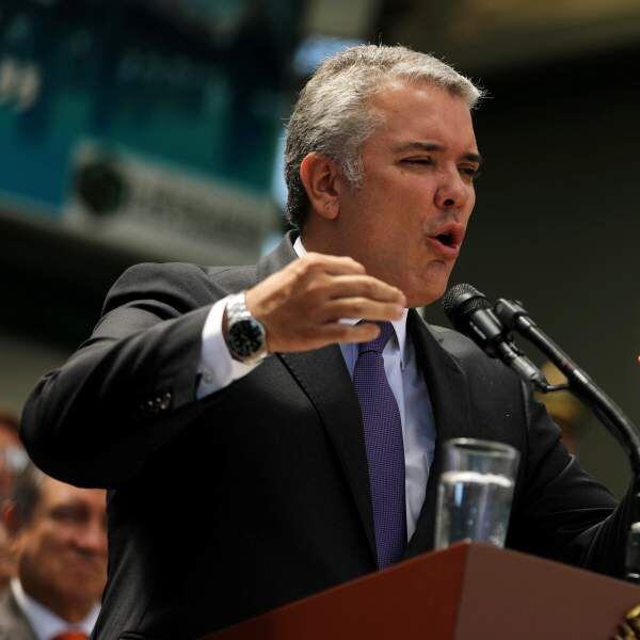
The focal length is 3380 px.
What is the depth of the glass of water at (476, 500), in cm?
401.2
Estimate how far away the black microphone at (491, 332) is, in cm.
465.2
